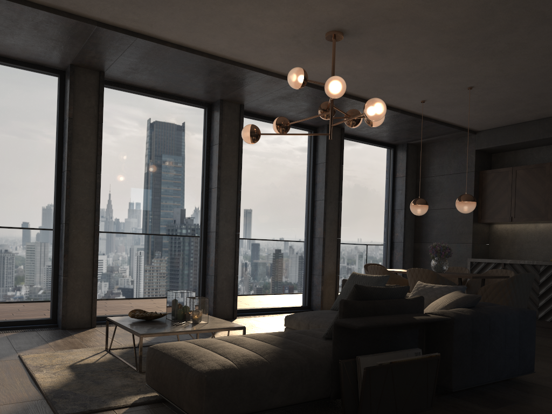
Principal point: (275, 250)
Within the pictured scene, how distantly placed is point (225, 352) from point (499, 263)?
595 centimetres

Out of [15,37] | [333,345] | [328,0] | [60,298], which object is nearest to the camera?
[333,345]

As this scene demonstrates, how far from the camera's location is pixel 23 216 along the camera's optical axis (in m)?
5.41

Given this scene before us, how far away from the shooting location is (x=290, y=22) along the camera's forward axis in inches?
170

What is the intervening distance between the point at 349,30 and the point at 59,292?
4236 millimetres

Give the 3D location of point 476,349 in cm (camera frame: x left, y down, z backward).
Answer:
(-142, 70, -336)

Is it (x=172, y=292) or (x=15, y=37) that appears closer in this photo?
(x=172, y=292)

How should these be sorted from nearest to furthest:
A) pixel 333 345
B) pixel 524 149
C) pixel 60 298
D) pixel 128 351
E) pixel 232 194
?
pixel 333 345, pixel 128 351, pixel 60 298, pixel 232 194, pixel 524 149

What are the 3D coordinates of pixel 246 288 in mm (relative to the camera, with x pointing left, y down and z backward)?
(440, 569, -7124)

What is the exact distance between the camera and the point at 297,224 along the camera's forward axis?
301 inches

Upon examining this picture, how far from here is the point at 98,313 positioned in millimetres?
5908

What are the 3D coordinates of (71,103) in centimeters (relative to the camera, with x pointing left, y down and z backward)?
(232, -167, -539)

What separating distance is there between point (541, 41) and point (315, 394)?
4012 millimetres

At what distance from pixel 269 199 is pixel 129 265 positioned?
92.8 inches

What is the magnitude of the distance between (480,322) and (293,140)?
4890 mm

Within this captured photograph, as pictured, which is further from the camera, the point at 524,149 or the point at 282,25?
the point at 524,149

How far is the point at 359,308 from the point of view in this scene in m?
3.04

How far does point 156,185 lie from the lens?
6289mm

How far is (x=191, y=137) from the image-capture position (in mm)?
6565

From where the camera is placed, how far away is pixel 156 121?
6277 mm

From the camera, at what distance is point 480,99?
6259mm

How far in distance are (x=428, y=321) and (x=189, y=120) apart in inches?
184

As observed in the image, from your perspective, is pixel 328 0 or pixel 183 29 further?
pixel 183 29
